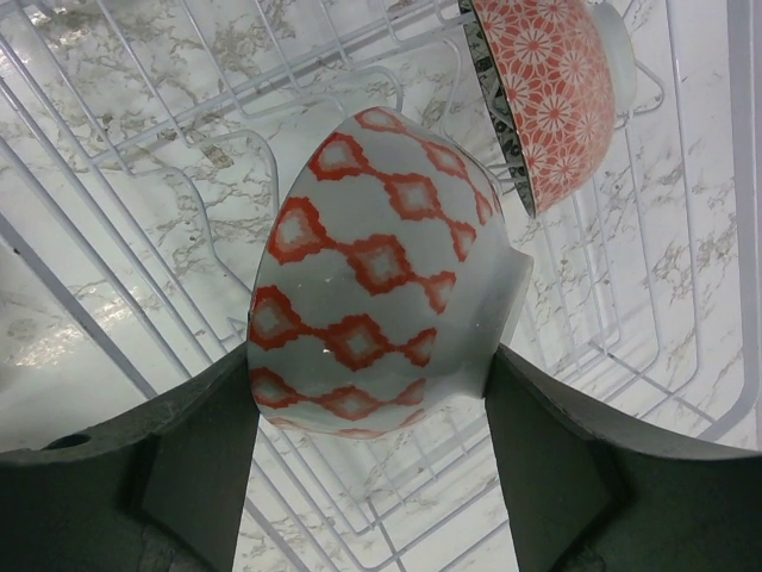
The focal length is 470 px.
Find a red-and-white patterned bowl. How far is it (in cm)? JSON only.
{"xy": [393, 280], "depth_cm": 11.7}
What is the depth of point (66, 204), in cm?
23.1
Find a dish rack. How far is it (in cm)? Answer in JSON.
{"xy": [326, 518], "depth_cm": 35.7}
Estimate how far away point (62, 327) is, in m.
0.247
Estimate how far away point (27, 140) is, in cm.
21.7
